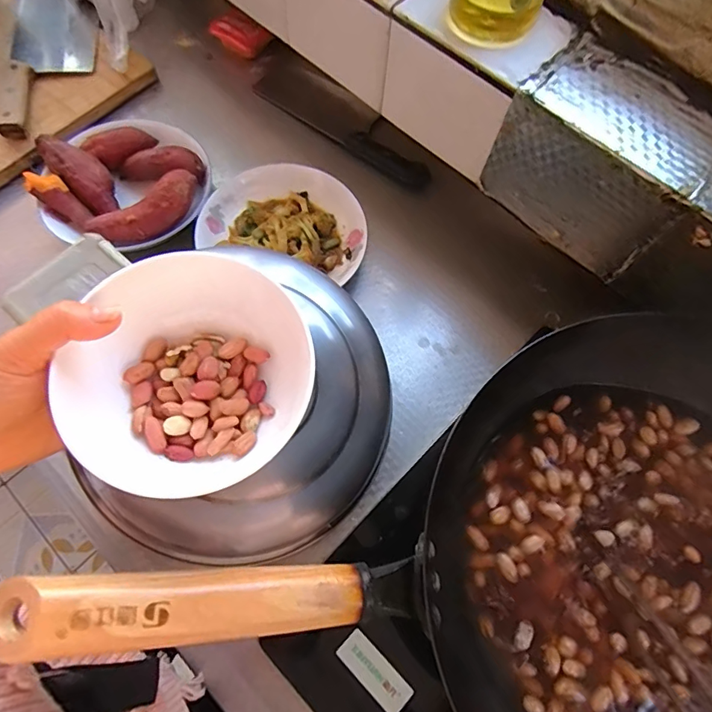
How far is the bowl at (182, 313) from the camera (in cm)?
26.0
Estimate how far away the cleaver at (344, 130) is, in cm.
63.1
